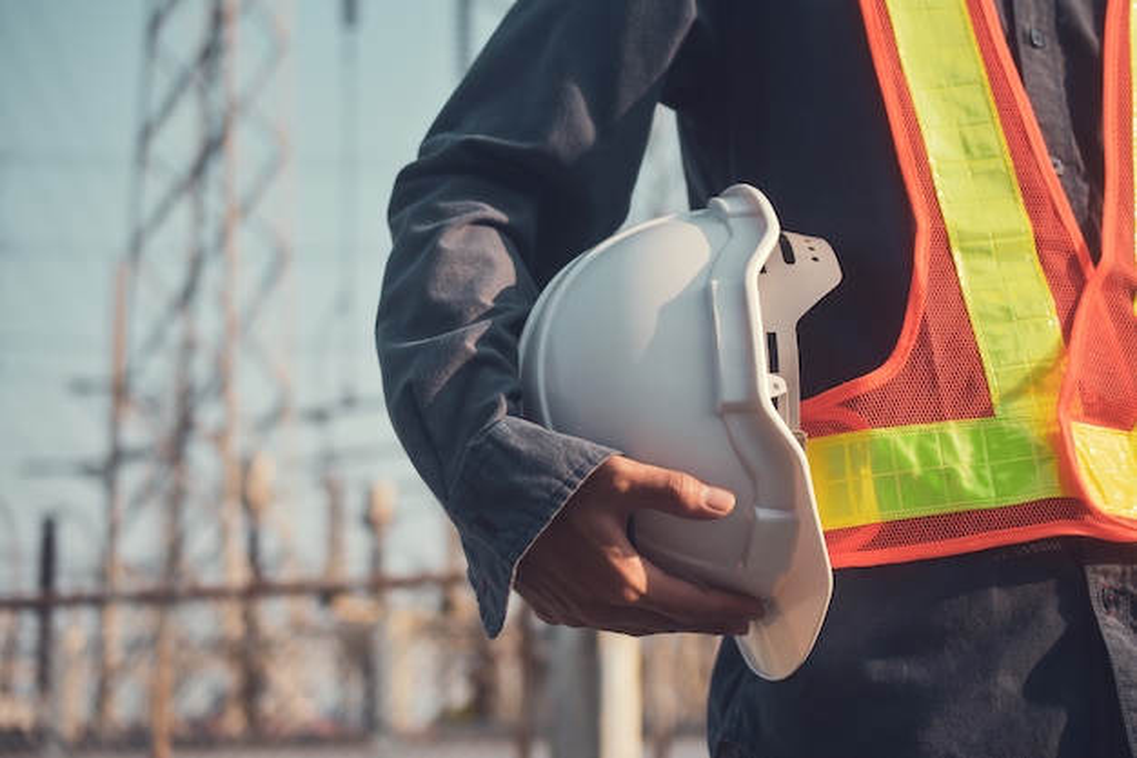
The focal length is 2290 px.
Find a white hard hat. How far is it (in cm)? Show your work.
Location: (701, 397)
Edges: (643, 226), (789, 673)
Size in pixels = √((789 − 643)² + (673 − 226)²) = 470 px
Actual size ≈ 27.0 cm
Depth = focal length × actual size / size in pixels = 2290 × 27.0 / 470 = 131.6 cm
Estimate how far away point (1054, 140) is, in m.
1.423
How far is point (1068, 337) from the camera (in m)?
1.357
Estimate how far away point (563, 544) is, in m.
1.271
